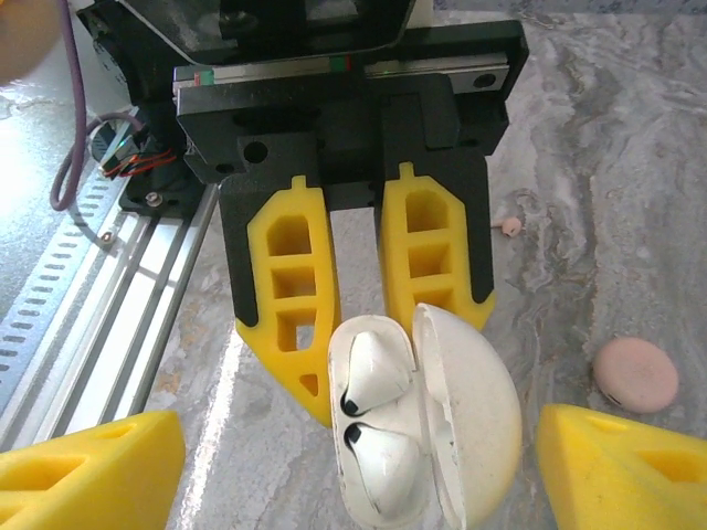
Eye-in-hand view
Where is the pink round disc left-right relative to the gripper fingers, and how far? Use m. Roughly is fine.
Right 0.18 m
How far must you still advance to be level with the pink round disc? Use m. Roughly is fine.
0.15 m
